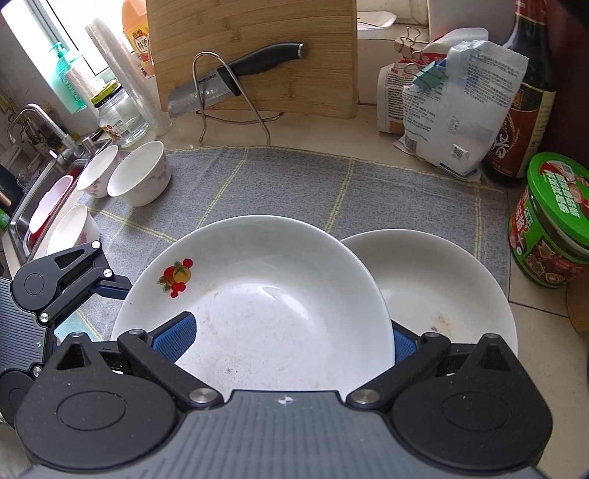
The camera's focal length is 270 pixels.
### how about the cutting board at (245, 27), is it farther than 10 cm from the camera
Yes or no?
Yes.

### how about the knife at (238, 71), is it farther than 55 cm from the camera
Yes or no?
No.

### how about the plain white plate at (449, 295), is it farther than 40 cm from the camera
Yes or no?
No.

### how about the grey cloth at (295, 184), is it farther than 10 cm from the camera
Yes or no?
Yes.

